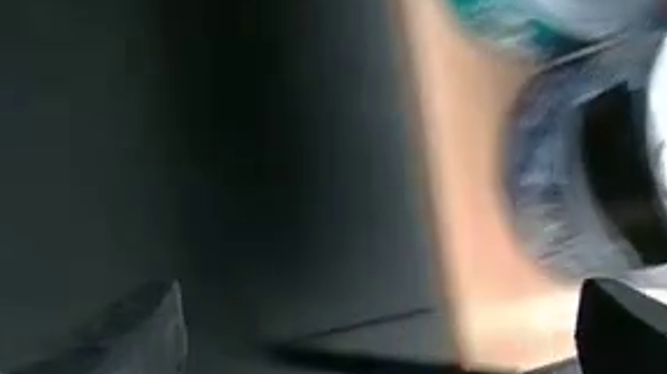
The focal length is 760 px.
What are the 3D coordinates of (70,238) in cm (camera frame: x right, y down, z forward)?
(-11.5, 2.2, 33.1)

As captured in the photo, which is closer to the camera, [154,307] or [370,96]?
[154,307]

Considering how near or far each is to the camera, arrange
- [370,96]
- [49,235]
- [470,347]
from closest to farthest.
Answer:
1. [470,347]
2. [49,235]
3. [370,96]

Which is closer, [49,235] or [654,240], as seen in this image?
[654,240]

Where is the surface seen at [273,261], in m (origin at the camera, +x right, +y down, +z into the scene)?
(-0.030, 0.037, 0.376)

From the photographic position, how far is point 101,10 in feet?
1.15

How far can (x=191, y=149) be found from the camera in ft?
1.19

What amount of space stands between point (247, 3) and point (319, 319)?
0.17 m

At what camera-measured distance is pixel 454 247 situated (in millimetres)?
250

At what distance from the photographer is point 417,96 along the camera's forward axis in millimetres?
258

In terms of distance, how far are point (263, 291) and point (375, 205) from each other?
0.08m

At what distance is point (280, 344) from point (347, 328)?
0.128ft

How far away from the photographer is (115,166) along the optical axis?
344 millimetres

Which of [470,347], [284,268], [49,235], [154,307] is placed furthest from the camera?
[284,268]

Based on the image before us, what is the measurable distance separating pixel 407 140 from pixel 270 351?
0.14 metres

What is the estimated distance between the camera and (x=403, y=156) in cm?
42.3

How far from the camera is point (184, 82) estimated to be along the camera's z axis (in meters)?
0.37

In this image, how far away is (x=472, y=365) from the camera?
24.7 cm

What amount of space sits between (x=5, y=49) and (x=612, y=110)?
251mm

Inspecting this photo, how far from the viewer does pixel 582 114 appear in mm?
233

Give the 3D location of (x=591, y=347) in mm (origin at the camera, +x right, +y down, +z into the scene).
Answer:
(35, 22, 102)

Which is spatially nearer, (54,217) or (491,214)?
(491,214)
